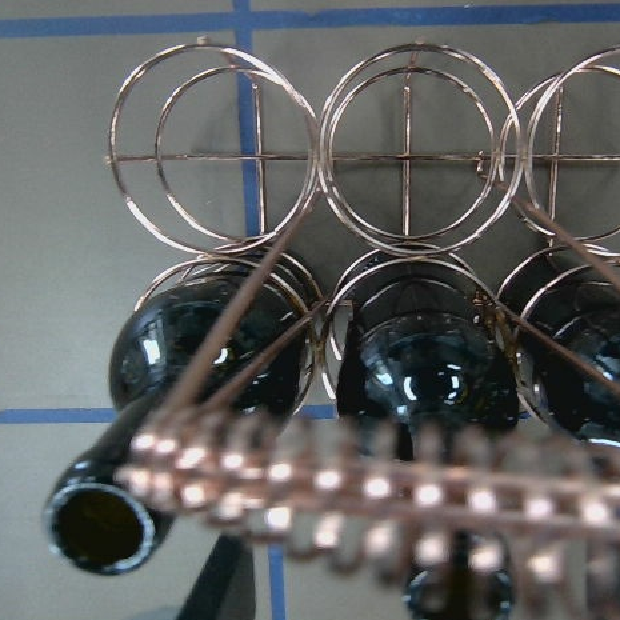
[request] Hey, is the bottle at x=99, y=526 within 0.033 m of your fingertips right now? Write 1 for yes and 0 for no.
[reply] 0
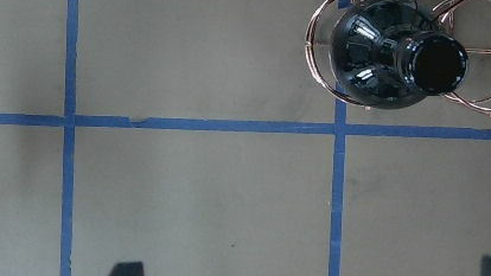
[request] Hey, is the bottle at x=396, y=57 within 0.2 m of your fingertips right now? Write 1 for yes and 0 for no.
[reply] 1
